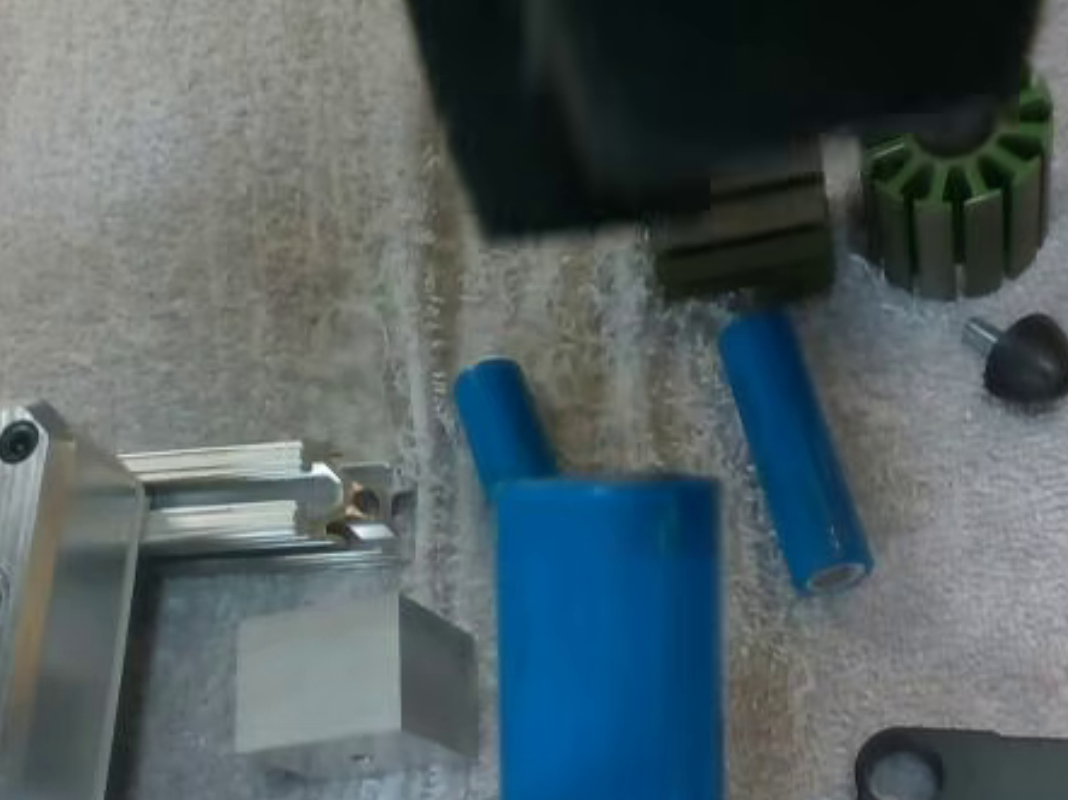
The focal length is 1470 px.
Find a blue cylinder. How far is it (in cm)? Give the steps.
Pixel: (605, 566)
Opposite edges: (500, 791), (720, 787)
Span in pixels = sqrt((720 - 500)**2 + (791 - 787)**2) = 220 px
True span ~ 1.4 cm
Depth = focal length * true span / span in pixels = 1470 * 1.4 / 220 = 9.4 cm
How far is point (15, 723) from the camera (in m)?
0.31
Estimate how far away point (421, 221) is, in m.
0.39
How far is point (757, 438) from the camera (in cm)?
33.0
